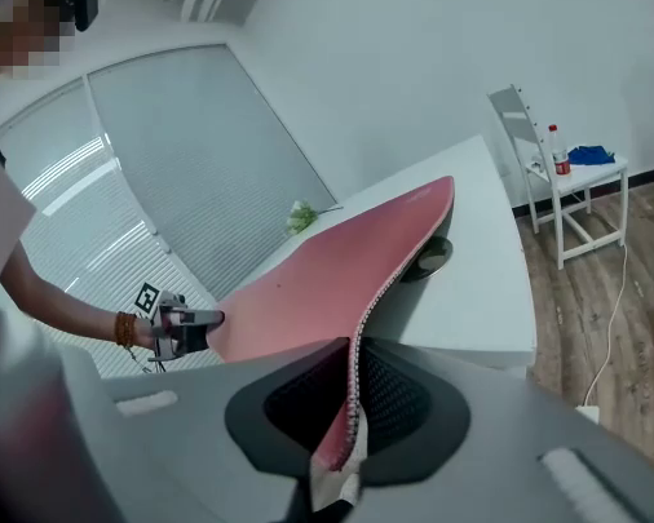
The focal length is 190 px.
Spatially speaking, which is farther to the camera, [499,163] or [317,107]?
[317,107]

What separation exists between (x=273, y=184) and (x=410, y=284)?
1164mm

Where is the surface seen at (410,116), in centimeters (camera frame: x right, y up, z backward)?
(45.8, 83.8, -87.8)

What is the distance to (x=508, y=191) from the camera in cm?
83.4

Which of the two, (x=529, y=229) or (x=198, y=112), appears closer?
(x=529, y=229)

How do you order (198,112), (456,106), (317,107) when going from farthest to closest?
(317,107)
(198,112)
(456,106)

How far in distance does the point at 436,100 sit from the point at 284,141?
997 mm

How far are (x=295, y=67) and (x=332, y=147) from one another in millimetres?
628

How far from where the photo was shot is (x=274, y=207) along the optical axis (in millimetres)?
1132

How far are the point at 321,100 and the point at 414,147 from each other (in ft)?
2.232

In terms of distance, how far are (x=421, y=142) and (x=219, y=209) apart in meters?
1.198

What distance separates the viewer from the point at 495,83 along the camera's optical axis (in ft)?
1.690

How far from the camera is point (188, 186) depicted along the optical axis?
33.78 inches

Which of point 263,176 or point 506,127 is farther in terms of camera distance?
point 263,176

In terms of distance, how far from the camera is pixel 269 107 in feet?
3.766

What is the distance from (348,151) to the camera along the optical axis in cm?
116.8

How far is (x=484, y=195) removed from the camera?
7.13 inches

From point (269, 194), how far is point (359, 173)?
60.9cm

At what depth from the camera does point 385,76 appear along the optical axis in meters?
0.797

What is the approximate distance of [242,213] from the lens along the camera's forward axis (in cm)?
101.7

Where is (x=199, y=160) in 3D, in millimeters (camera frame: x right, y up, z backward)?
(-697, 514, -891)

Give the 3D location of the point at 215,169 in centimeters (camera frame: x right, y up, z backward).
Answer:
(-61.9, 47.8, -94.0)

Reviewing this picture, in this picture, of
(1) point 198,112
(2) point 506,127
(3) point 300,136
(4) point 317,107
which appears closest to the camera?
(2) point 506,127
